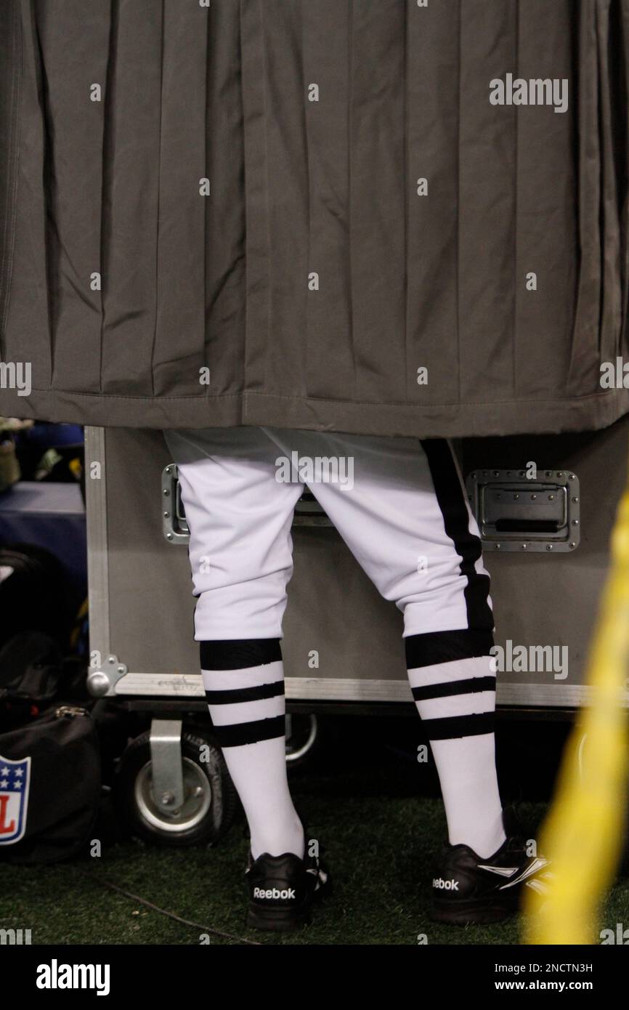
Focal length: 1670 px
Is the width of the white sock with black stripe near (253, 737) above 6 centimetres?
yes
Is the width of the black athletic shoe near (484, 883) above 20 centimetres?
no
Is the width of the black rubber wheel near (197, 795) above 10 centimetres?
yes
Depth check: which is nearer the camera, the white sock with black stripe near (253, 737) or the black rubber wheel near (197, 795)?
the white sock with black stripe
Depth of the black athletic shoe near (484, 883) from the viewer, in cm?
259.0 centimetres
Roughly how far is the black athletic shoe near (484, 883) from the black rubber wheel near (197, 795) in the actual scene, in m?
0.651 metres
